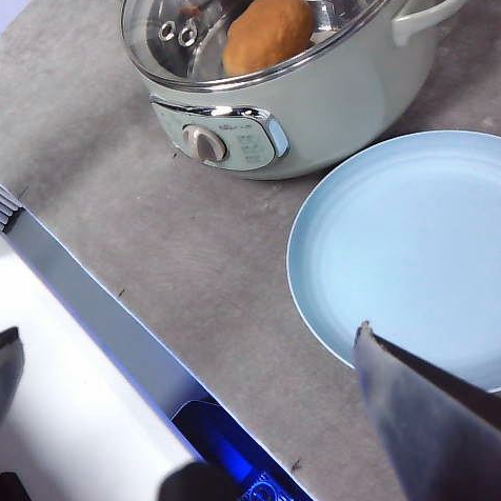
**Suppose the arm on whichever side of the frame is closer handles the blue plate at (403, 244). Is that the right-side arm?**
Yes

**With the camera turning leftward, would whatever is at the centre of the current view leave the shot earlier or later than the lid at (174, 34)?**
Earlier

